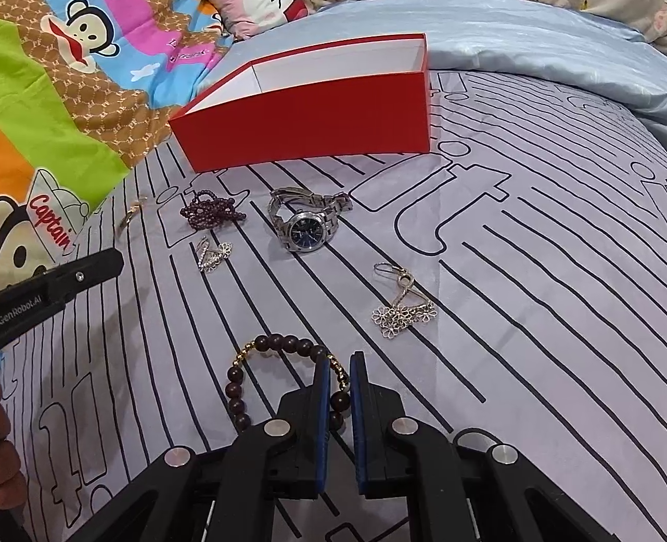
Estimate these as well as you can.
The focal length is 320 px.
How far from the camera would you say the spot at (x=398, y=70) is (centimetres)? 32.6 centimetres
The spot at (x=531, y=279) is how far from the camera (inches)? 5.6 inches
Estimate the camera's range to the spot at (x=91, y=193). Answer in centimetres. 33.6 centimetres
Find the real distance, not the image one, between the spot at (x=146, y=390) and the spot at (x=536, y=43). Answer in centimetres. 63.1 centimetres
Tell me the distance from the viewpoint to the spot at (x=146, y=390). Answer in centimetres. 15.1 centimetres
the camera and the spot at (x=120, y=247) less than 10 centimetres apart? No
